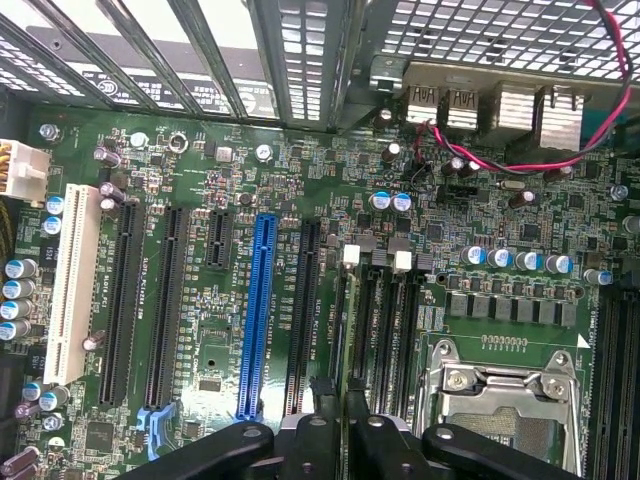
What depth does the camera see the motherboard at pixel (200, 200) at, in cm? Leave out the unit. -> 18.3
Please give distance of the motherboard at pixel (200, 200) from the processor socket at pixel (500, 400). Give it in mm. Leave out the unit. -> 164
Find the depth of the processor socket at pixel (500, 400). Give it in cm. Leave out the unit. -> 17.6
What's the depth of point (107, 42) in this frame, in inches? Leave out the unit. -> 4.8
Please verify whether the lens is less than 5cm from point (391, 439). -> No.
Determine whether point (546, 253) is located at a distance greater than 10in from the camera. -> No.
